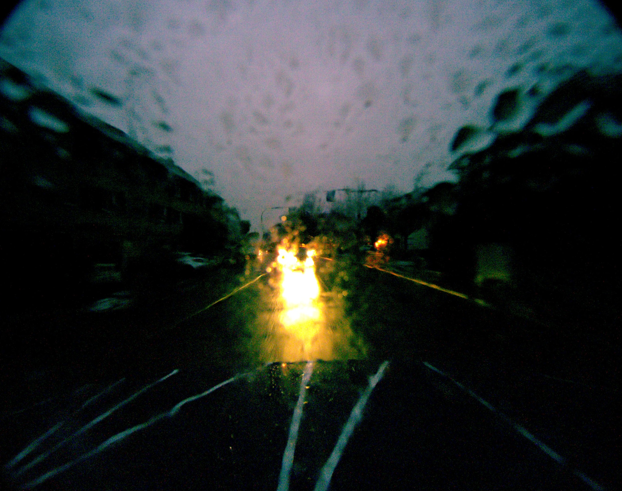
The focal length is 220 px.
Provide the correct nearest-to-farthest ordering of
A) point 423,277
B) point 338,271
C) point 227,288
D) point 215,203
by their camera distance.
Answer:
point 227,288, point 423,277, point 338,271, point 215,203

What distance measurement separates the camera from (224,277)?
43.0ft

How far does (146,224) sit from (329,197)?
1365cm

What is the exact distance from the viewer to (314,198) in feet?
137

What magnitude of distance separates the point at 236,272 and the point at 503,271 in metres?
14.3

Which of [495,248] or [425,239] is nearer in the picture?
[495,248]

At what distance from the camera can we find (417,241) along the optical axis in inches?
1593

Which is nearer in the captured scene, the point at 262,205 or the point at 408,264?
the point at 408,264

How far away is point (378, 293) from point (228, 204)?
27.0 meters

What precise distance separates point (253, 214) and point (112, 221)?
42.4 feet

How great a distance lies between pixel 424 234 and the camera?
1508 inches

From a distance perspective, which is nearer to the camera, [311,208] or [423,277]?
[423,277]

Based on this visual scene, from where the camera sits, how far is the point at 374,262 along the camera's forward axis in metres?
16.3

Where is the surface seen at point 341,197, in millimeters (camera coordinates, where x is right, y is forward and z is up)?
(3288, 24562, 5173)

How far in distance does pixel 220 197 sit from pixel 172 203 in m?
10.3

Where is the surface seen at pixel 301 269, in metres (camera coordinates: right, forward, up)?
(-0.72, 17.42, -1.87)

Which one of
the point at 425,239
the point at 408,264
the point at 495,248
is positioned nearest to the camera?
the point at 495,248

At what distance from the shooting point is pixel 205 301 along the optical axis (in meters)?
7.40

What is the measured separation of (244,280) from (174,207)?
11.4 meters

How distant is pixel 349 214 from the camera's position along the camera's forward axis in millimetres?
28312

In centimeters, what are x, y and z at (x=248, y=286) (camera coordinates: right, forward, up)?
(-285, 1027, -187)

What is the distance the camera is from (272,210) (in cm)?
2512

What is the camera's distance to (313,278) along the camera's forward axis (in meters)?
12.6
